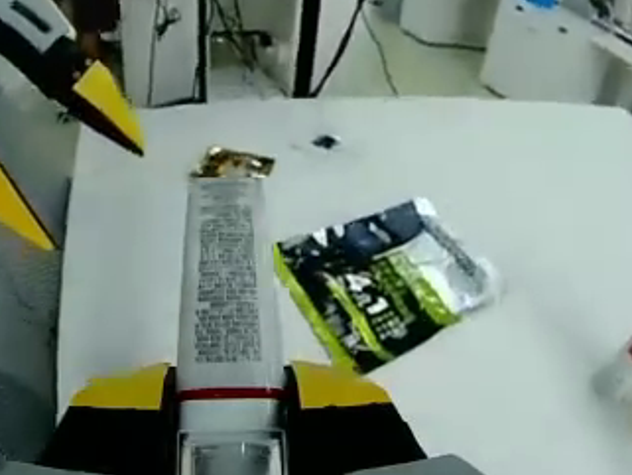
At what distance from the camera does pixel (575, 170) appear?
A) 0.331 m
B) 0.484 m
B

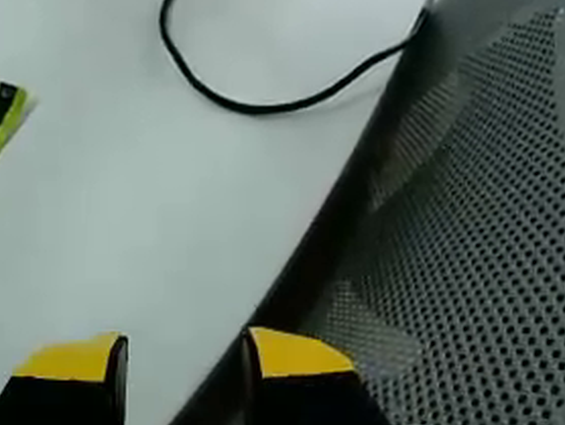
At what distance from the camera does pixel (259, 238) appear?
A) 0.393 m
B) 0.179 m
B

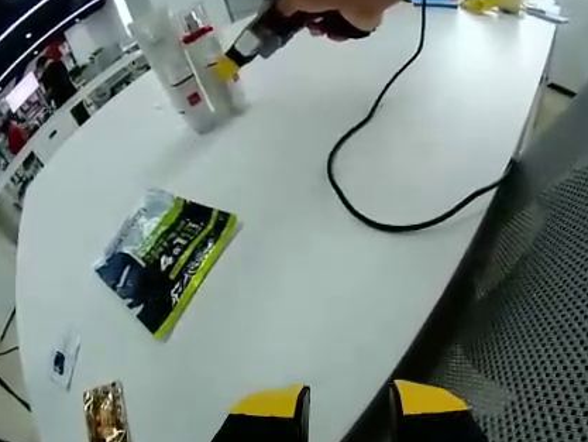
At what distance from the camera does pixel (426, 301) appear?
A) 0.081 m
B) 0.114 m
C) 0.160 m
C

